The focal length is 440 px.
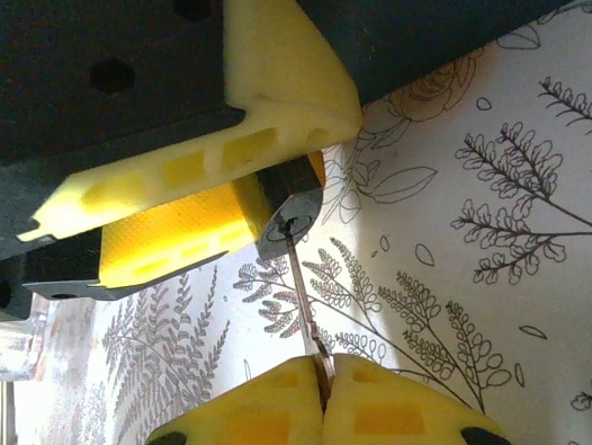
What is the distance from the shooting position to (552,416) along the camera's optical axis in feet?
0.233

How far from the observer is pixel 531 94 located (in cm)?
8.9

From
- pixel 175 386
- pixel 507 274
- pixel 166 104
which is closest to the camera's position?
pixel 166 104

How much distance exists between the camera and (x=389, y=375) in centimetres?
8.0

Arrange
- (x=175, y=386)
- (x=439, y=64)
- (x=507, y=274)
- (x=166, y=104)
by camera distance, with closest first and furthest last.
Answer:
1. (x=166, y=104)
2. (x=507, y=274)
3. (x=439, y=64)
4. (x=175, y=386)

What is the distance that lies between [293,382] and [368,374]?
1.4cm

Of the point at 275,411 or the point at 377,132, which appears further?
the point at 377,132

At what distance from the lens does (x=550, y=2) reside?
0.088 meters

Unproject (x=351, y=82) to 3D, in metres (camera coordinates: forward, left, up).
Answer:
(0.091, -0.012, 0.029)

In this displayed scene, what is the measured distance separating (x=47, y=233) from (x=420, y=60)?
0.298 ft

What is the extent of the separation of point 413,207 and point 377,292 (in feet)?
0.075

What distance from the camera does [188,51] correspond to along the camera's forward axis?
0.064m

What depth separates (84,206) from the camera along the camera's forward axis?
2.67 inches

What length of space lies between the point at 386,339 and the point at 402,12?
7.6 cm

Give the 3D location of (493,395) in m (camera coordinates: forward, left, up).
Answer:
(0.080, -0.037, -0.032)

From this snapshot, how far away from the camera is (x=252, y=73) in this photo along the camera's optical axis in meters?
0.067

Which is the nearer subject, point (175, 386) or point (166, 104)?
point (166, 104)

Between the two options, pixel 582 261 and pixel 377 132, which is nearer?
pixel 582 261

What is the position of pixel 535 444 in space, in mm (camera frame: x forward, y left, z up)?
(72, -40, -37)

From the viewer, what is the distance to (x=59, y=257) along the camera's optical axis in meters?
0.098

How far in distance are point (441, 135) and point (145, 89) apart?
7.2 cm

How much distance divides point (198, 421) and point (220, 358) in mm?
97

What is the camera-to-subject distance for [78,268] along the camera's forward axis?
98 millimetres
